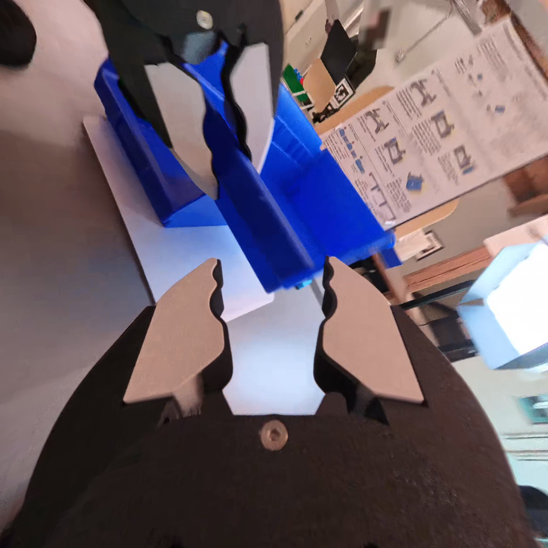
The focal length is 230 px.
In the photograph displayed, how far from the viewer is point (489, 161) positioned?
1.569ft

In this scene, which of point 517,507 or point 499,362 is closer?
point 517,507

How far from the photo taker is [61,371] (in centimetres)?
18.1

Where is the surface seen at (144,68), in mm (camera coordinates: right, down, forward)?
(-67, -106, 119)

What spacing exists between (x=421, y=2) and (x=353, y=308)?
19.593 ft

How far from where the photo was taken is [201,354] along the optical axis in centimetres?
7.1

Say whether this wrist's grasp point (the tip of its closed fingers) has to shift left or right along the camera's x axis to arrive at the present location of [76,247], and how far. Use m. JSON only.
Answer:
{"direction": "left", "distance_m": 0.193}

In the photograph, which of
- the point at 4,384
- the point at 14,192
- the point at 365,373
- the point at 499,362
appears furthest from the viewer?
the point at 499,362

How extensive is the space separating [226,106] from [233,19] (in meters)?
0.063

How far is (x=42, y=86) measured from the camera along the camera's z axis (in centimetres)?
27.0

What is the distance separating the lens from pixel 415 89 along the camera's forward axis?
0.512 metres

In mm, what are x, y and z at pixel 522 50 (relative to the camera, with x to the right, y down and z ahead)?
(501, -450, 464)

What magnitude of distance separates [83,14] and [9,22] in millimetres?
196

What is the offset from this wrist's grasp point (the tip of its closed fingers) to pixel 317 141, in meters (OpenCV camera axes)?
(0.073, -0.212, 0.239)

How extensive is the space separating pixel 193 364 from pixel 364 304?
6.6cm

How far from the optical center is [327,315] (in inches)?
4.01

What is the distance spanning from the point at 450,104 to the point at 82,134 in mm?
680

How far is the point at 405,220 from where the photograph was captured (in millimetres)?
518

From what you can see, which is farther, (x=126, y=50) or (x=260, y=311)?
(x=260, y=311)

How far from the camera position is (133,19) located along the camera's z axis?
10.6 centimetres

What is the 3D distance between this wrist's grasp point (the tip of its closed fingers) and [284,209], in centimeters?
27.4

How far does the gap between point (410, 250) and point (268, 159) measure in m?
2.550

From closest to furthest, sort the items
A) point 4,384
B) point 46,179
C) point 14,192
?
point 4,384
point 14,192
point 46,179

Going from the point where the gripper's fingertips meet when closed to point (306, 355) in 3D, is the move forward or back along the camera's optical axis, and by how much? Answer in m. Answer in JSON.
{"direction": "forward", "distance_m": 0.305}

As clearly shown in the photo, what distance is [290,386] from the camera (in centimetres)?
37.8

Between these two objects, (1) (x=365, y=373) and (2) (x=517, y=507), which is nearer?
(2) (x=517, y=507)

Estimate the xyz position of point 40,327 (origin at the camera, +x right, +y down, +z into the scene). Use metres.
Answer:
(-0.185, 0.042, 0.182)
